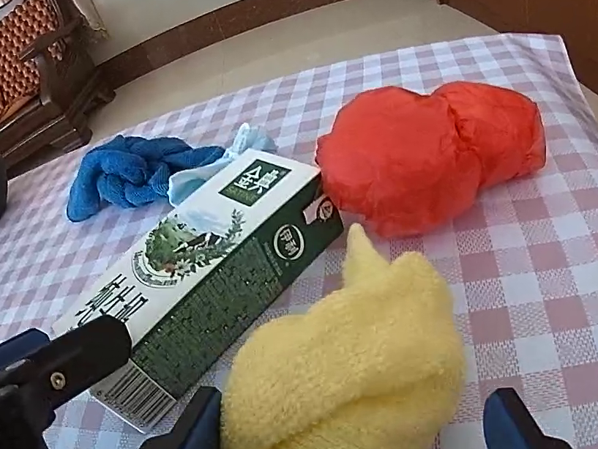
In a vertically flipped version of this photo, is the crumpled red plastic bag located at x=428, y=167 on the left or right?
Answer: right
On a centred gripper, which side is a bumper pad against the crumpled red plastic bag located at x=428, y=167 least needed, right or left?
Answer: left
